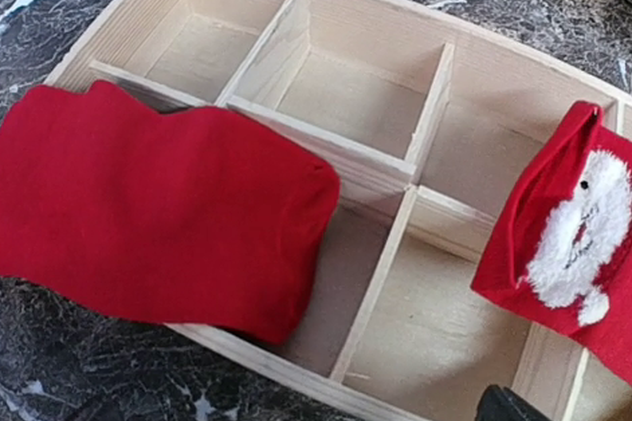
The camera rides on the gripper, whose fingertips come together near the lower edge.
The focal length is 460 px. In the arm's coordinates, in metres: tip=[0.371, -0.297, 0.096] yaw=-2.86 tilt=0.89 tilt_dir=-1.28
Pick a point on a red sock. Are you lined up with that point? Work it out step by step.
Red sock: pixel (187, 217)
Where the gripper would land if it went straight down: (300, 411)
Error right in the image ≈ -0.035 m
Error up in the image ≈ 0.060 m
Image right, in the arm's axes = (cos(yaw), sin(yaw)) = (cos(-2.86), sin(-2.86)) = (-0.961, -0.278)
Image up, in the arm's axes = (-sin(yaw), cos(yaw)) = (0.278, -0.961)
Move = error right * image right + error up * image up = -0.035 * (-0.961, -0.278) + 0.060 * (0.278, -0.961) = (0.050, -0.048) m
New position = tip + move = (0.371, -0.297) + (0.050, -0.048) = (0.421, -0.345) m
Length of the move = sqrt(0.050^2 + (-0.048)^2) = 0.069 m
Lined up (within 0.02 m)? 0.069 >= 0.02, so no
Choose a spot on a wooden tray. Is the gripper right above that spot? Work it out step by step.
Wooden tray: pixel (428, 107)
Where the gripper would land if it went straight down: (300, 411)
Error right in the image ≈ 0.053 m
Error up in the image ≈ 0.111 m
Image right, in the arm's axes = (cos(yaw), sin(yaw)) = (cos(-2.86), sin(-2.86)) = (-0.961, -0.278)
Image up, in the arm's axes = (-sin(yaw), cos(yaw)) = (0.278, -0.961)
Move = error right * image right + error up * image up = 0.053 * (-0.961, -0.278) + 0.111 * (0.278, -0.961) = (-0.020, -0.121) m
New position = tip + move = (0.371, -0.297) + (-0.020, -0.121) = (0.351, -0.418) m
Length of the move = sqrt((-0.020)^2 + (-0.121)^2) = 0.123 m
Lined up (within 0.02 m)? 0.123 >= 0.02, so no
